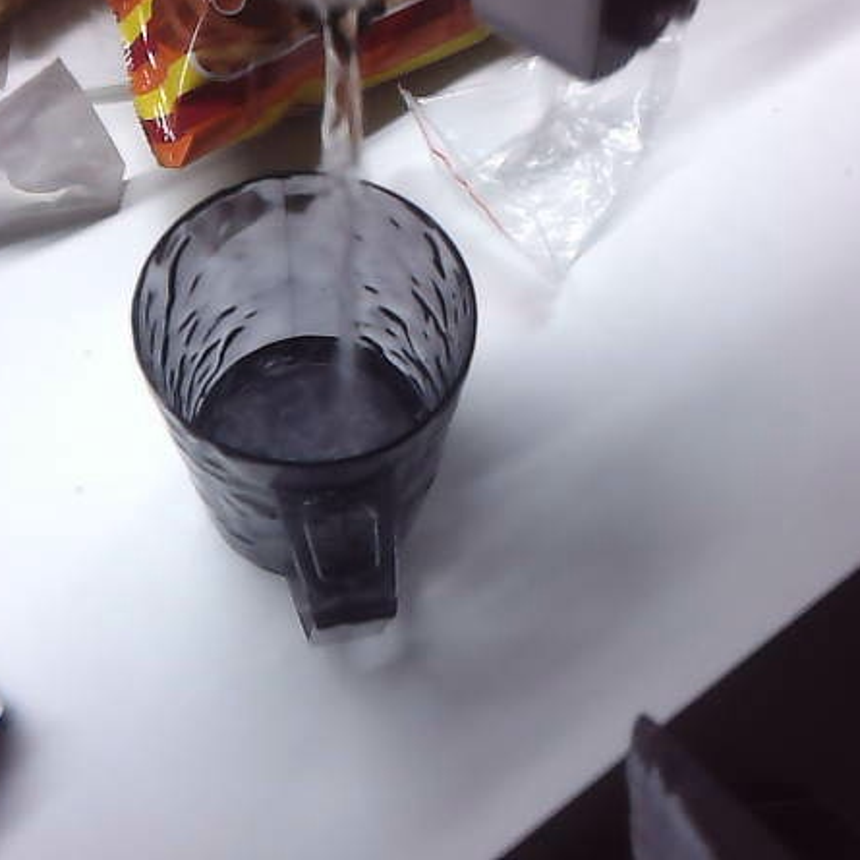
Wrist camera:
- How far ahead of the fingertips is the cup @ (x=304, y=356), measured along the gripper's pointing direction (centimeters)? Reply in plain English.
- Along the tool axis, the cup @ (x=304, y=356) sits beyond the tool tip by 18.7 cm.
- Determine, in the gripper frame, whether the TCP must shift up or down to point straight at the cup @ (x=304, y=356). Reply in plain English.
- To aim directly at the cup @ (x=304, y=356), the end effector must shift, in its own frame, down.
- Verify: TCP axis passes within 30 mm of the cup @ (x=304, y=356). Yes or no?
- no
